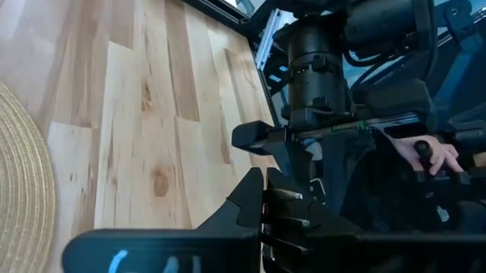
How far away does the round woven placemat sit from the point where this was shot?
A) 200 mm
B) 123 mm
A)
